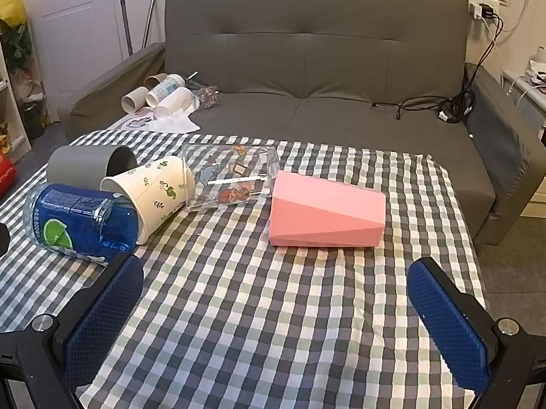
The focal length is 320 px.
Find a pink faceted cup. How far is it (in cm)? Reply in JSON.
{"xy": [325, 212], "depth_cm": 25.2}
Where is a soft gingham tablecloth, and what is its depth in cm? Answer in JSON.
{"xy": [277, 307], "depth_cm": 23.2}
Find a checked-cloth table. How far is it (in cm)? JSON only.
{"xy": [277, 334], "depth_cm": 21.2}
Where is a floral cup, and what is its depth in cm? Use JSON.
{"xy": [153, 190], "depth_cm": 27.6}
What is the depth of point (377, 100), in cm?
106.5
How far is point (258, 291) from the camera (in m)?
0.245
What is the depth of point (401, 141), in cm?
84.3
